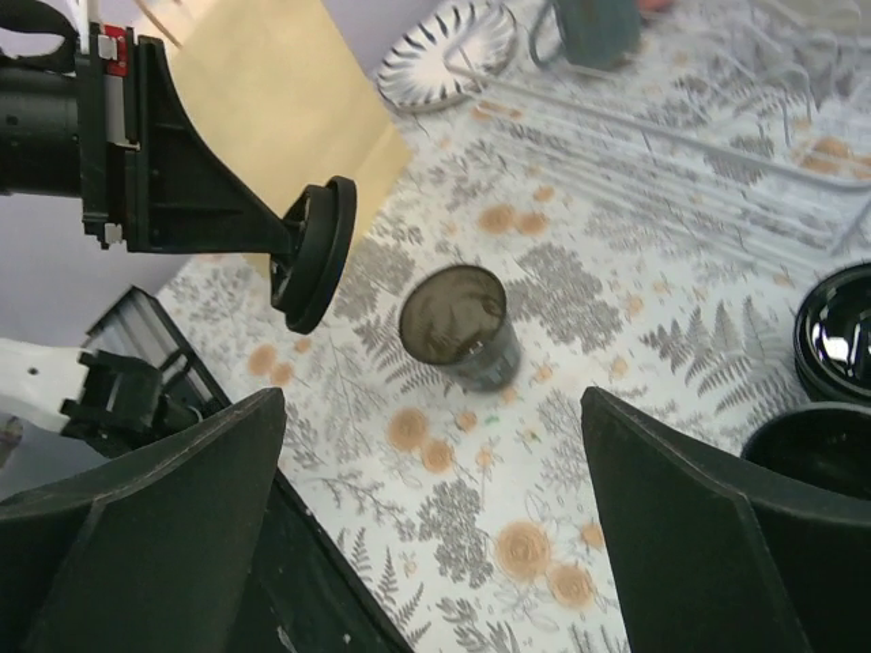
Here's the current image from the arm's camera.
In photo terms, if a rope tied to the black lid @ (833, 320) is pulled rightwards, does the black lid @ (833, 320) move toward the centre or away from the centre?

away from the centre

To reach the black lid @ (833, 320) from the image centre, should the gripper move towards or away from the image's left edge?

away from

